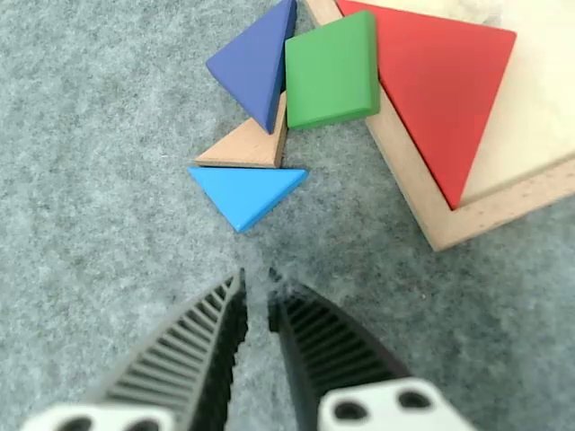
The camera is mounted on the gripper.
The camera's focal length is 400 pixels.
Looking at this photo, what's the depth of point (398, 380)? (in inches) 3.2in.
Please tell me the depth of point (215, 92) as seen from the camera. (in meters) 0.182m.
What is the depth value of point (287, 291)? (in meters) 0.122m.
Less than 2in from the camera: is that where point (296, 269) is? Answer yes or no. No.
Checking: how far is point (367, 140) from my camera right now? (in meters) 0.159m.
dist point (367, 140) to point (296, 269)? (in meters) 0.058m.
